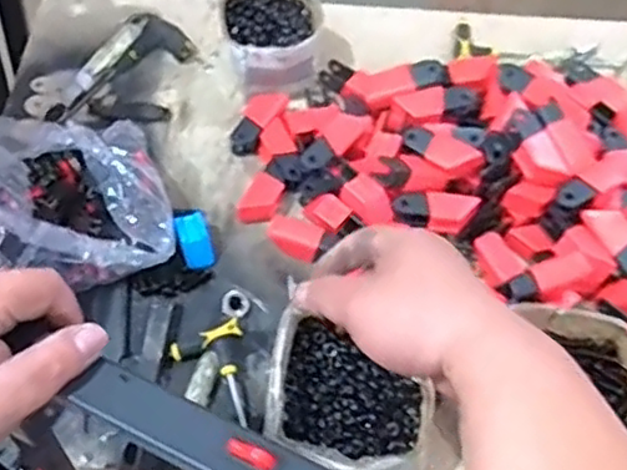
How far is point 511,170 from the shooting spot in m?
0.82

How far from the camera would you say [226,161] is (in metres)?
0.89

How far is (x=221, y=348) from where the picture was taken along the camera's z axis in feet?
2.43

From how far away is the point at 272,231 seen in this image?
83.1 centimetres

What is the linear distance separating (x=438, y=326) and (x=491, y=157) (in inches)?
18.88

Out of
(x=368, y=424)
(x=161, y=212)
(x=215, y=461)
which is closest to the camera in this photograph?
(x=215, y=461)

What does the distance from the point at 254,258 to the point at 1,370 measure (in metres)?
0.45

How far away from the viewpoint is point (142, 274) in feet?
2.60

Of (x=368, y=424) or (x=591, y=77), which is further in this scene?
(x=591, y=77)

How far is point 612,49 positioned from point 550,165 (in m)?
0.31

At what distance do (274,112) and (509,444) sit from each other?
0.63 meters

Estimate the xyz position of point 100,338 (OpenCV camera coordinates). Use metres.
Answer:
(-0.111, 0.054, 0.395)

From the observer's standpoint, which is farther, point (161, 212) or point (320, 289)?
point (161, 212)

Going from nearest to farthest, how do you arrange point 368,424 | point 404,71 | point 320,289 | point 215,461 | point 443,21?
point 215,461
point 320,289
point 368,424
point 404,71
point 443,21

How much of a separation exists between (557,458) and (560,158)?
544 mm

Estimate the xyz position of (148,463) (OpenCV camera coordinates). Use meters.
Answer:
(-0.148, 0.206, 0.680)

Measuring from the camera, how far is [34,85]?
0.93 metres

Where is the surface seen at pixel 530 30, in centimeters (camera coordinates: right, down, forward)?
(27.4, -25.8, 102.9)

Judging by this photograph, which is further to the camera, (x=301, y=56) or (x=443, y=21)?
(x=443, y=21)

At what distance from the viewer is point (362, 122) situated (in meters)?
0.88

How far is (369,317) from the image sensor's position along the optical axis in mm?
411

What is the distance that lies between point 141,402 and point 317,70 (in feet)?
2.05

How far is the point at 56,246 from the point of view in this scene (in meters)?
0.76
